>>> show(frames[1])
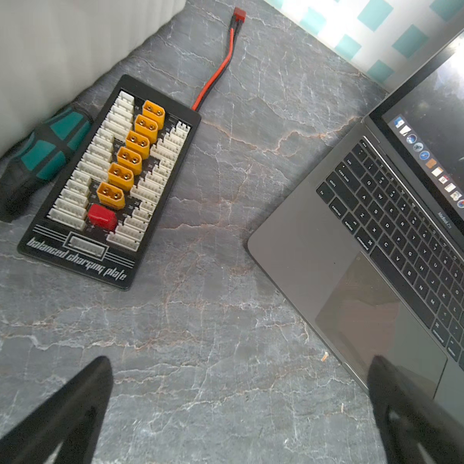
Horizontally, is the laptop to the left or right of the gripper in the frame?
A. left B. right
B
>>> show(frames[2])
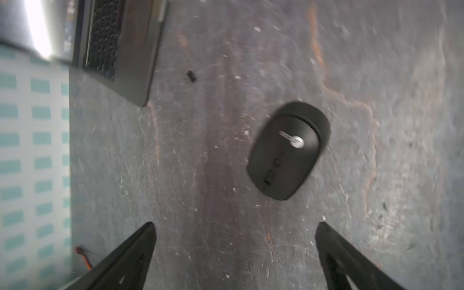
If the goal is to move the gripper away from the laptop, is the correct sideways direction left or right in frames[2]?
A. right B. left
A
